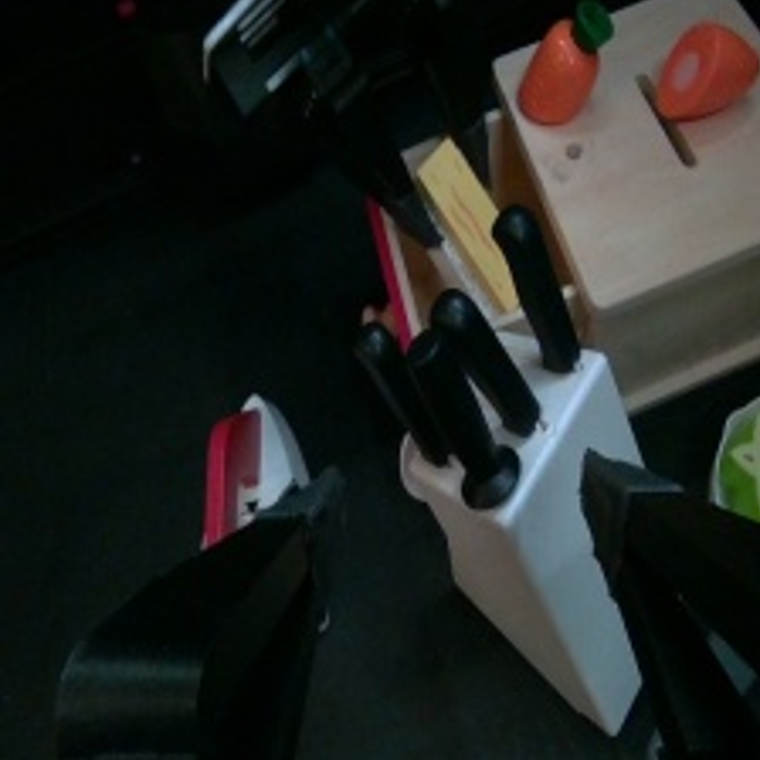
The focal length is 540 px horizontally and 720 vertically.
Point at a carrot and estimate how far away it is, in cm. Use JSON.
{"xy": [558, 79], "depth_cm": 25.2}
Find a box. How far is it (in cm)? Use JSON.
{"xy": [680, 252], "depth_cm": 23.2}
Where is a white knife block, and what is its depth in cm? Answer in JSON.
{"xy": [558, 629], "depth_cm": 21.3}
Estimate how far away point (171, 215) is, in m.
0.425
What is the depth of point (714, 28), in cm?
24.0
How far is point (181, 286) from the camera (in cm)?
39.5
